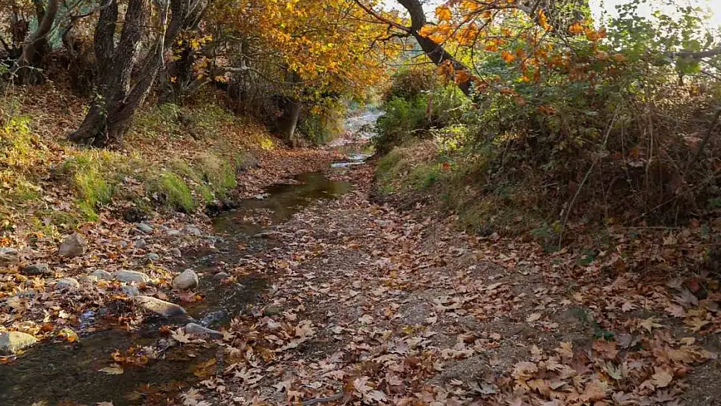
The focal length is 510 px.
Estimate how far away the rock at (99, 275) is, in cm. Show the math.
Opposite edges: (90, 274), (112, 275)
True span ≈ 32.4 cm
Span in pixels = √((112 − 90)² + (275 − 274)²) = 22 px
Depth = focal length × true span ÷ span in pixels = 510 × 32.4 ÷ 22 = 751.1 cm
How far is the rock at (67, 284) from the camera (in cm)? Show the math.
Opposite edges: (54, 284), (79, 284)
True span ≈ 33.6 cm
Span in pixels = 79 − 54 = 25 px
Depth = focal length × true span ÷ span in pixels = 510 × 33.6 ÷ 25 = 685.4 cm
